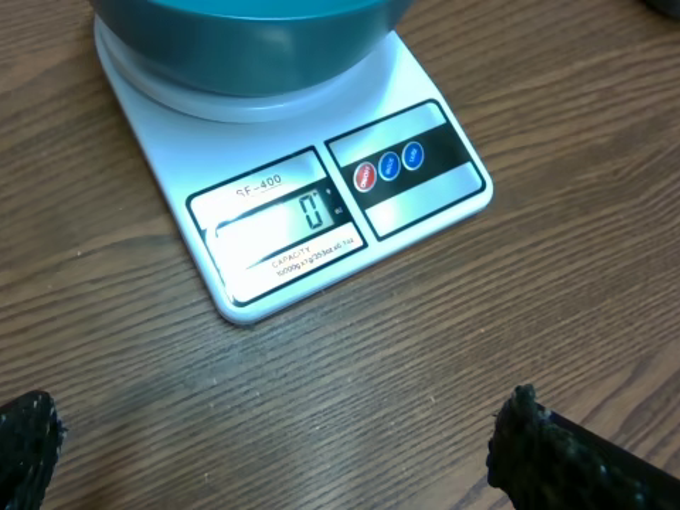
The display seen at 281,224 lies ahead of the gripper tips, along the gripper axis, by 12.3 centimetres.
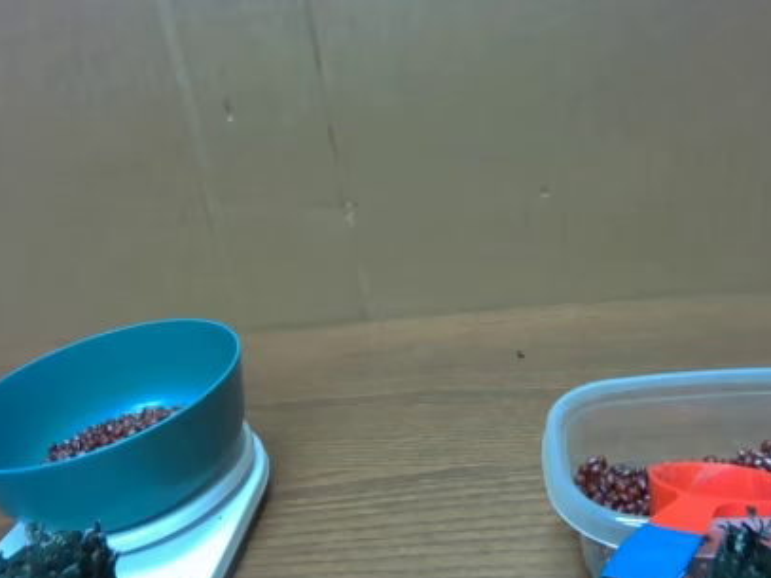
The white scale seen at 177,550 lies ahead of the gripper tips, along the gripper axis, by 18.9 centimetres.
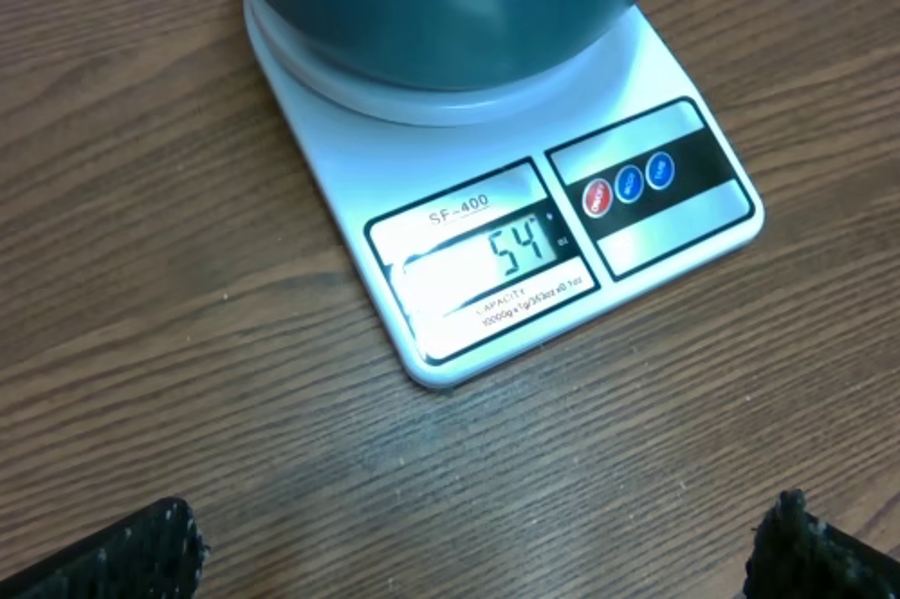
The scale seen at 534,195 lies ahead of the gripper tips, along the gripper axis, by 14.1 centimetres.
